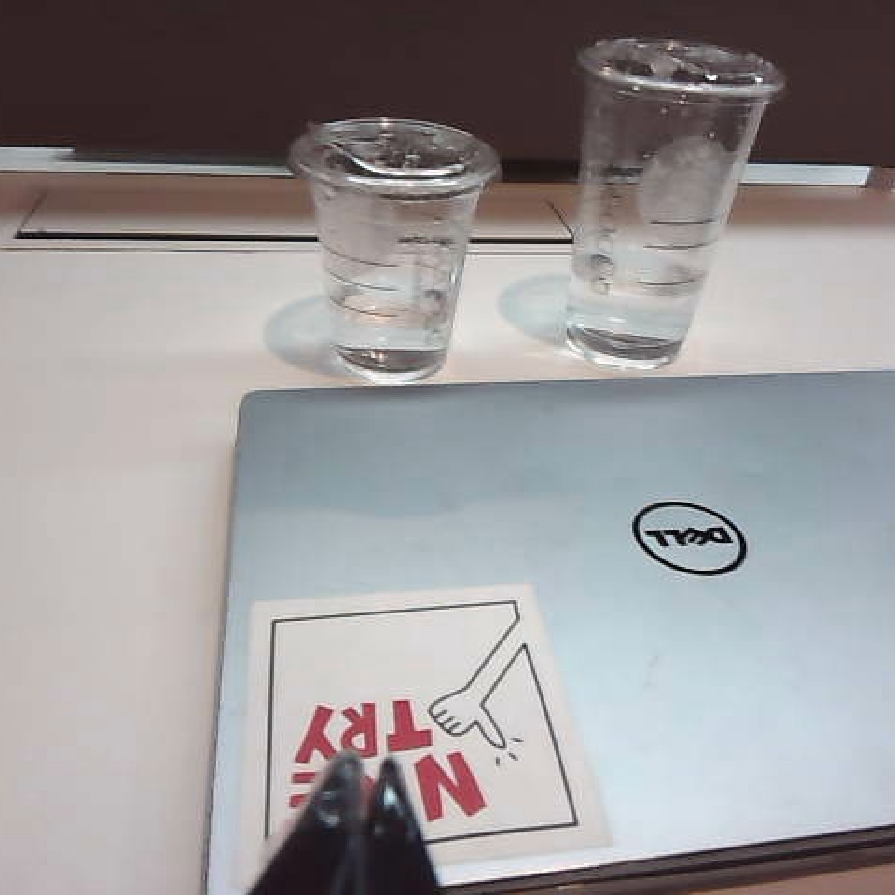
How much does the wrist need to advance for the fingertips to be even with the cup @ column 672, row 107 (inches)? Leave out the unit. 13.3
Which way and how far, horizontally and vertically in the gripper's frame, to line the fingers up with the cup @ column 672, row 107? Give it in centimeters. 10.4 to the right and 3.0 up
